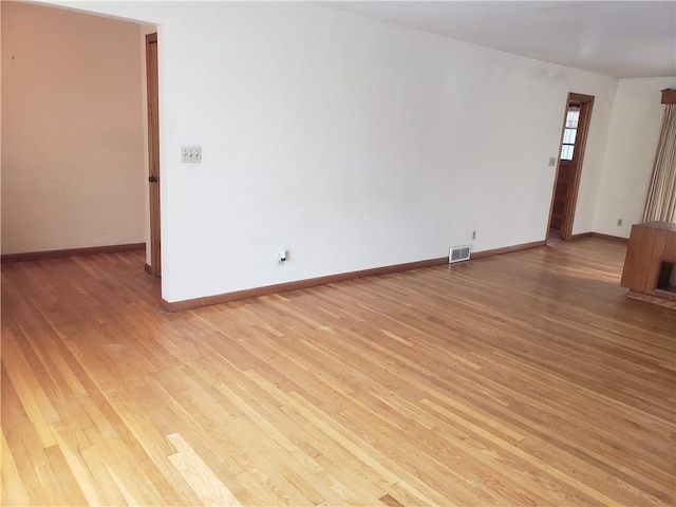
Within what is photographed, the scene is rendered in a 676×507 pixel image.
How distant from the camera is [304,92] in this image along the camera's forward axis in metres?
4.21

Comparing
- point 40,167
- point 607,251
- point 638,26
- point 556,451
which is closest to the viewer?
point 556,451

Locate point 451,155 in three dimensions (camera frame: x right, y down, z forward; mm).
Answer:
(1290, -1110, 5605)

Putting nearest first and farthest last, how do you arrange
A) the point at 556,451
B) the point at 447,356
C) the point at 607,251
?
the point at 556,451, the point at 447,356, the point at 607,251

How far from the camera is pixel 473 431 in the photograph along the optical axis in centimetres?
250

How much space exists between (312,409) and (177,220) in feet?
6.13

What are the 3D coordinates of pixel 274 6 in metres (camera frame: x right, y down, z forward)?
(-0.50, -1.93, 3.86)

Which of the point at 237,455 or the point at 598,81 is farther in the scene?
the point at 598,81

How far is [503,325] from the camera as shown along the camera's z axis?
157 inches

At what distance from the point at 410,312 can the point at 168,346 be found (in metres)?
1.98

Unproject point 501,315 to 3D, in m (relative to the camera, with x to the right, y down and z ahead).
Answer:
(1.40, 0.53, 4.24)

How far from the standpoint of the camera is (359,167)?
188 inches

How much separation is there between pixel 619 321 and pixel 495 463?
8.74 ft

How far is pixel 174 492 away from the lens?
76.9 inches

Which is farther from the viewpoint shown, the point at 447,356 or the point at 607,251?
the point at 607,251

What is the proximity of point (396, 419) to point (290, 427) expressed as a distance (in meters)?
0.55

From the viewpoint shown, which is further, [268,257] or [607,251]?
[607,251]

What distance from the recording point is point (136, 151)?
555cm

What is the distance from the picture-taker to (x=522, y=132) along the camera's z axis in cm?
636

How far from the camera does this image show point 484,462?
2.27 meters

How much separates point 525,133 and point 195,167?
451 centimetres

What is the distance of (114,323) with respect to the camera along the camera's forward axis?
3557 millimetres

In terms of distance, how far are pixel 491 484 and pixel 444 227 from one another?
155 inches
